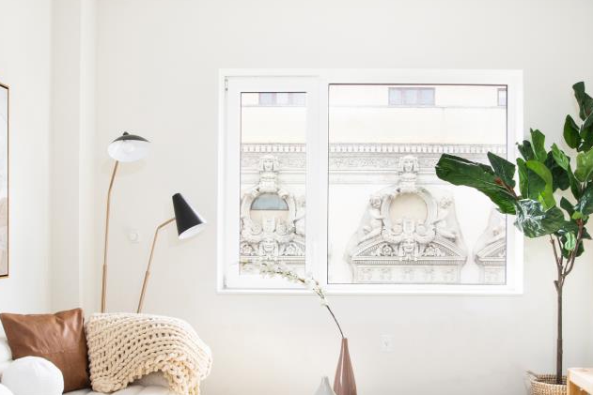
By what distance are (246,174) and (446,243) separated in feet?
4.46

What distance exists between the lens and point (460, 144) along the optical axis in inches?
178

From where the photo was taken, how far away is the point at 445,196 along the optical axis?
4.52 meters

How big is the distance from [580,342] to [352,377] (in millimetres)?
2235

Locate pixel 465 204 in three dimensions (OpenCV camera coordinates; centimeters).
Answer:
(109, 5, 452)

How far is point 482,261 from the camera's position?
14.7 feet

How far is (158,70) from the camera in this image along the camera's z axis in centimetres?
450

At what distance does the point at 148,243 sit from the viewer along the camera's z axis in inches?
174

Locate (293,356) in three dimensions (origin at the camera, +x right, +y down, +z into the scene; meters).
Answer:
(-0.01, 0.99, 4.35)

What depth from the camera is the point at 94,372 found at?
3.38 metres

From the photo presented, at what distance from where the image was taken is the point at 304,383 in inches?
171

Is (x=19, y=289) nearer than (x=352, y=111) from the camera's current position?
Yes

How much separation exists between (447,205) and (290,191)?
101 cm

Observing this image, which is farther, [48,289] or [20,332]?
[48,289]

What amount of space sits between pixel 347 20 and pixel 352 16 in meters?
0.04

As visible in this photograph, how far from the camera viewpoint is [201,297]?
173 inches

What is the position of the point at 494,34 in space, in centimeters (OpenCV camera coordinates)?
(123, -100, 442)

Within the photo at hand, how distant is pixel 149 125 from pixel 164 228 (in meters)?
0.65

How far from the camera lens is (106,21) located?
454cm

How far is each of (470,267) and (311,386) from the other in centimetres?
126
